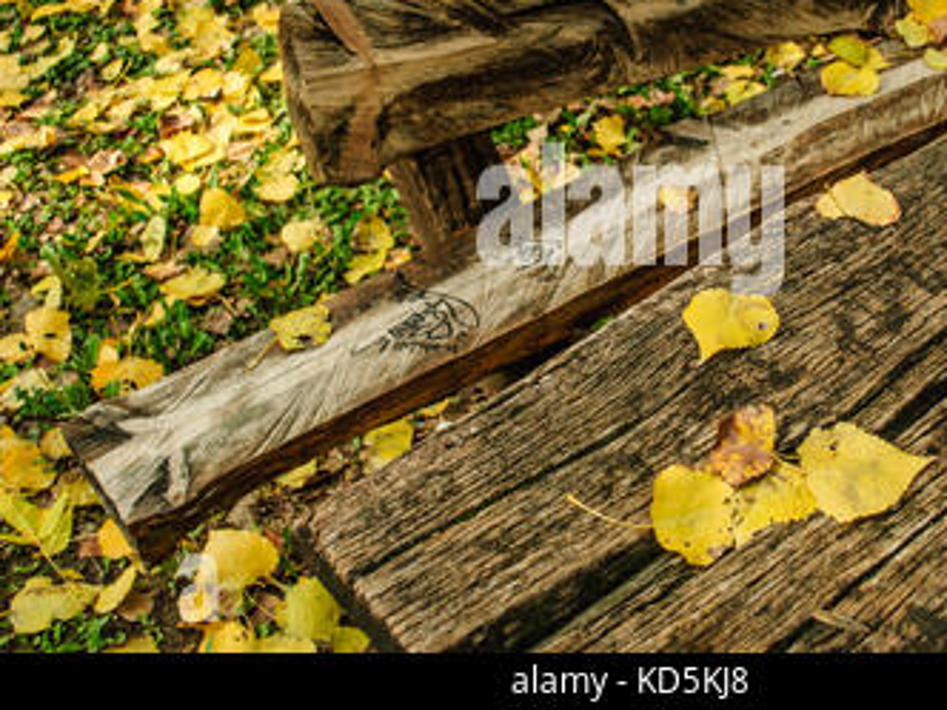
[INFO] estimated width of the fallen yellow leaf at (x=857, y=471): 6.1 centimetres
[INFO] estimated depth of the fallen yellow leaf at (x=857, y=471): 55.5 centimetres
